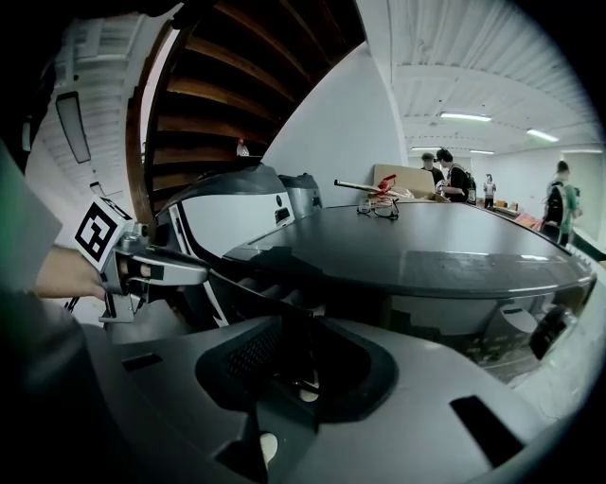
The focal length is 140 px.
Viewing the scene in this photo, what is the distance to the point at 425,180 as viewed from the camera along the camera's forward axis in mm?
970

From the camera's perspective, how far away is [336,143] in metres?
1.243

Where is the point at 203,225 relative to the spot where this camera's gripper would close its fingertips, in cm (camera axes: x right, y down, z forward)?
(-33.9, -12.1, 34.1)

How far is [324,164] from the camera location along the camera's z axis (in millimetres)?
1380

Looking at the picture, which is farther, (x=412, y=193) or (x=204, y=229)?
(x=412, y=193)

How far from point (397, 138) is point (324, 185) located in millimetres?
879

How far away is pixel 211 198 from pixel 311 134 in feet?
4.550

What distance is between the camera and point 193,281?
174 millimetres

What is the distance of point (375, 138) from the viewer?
1.093 meters

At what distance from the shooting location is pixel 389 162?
1.137m

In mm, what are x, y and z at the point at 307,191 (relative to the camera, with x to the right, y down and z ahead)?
(50, -427, 1105)

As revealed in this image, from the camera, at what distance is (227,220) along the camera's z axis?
443mm

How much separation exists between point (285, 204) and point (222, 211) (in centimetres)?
32.5

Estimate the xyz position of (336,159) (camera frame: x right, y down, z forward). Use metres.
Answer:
(0.363, -0.874, 1.314)

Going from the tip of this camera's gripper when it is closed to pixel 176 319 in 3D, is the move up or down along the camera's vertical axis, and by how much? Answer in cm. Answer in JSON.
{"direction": "down", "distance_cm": 82.7}

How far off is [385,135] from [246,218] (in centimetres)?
148.7

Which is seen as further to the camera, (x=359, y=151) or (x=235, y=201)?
(x=359, y=151)

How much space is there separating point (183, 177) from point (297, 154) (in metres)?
1.209

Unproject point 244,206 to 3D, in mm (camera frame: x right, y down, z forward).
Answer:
(-189, -128, 455)

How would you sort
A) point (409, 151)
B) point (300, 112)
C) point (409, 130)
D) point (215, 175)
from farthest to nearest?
point (409, 151) → point (409, 130) → point (300, 112) → point (215, 175)

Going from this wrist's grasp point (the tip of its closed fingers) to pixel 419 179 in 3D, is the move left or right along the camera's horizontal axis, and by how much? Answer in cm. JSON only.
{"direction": "right", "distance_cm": 106.3}

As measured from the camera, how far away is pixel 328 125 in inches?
46.66

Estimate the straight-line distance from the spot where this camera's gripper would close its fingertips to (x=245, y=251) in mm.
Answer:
116

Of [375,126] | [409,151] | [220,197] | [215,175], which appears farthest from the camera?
[409,151]

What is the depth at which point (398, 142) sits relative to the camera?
1.029 m

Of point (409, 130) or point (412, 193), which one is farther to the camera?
point (409, 130)

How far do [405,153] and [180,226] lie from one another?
221.8cm
